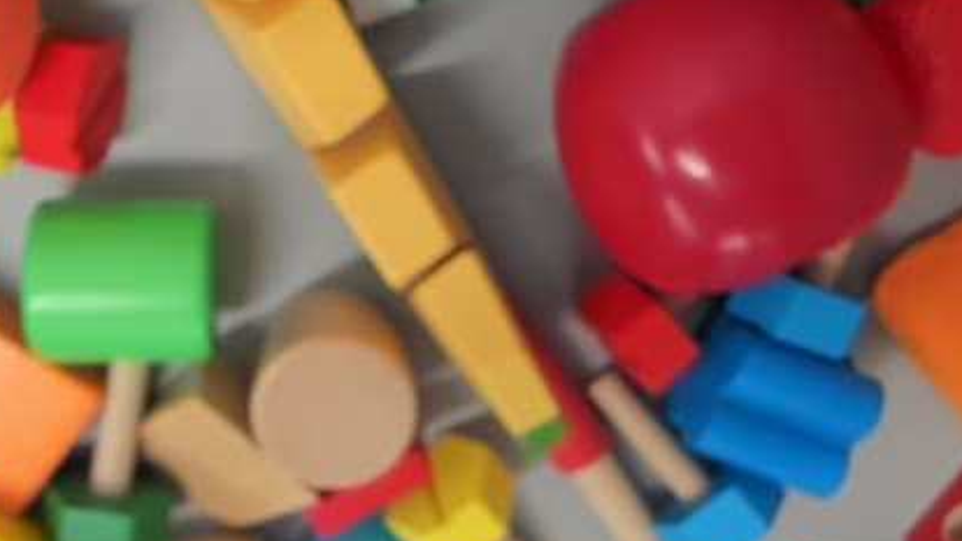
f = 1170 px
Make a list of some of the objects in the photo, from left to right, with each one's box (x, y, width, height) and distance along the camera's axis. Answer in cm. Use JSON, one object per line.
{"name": "wooden cylinder", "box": [251, 290, 167, 200], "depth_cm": 29.6}
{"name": "teal wooden block", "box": [727, 276, 142, 84], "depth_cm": 30.5}

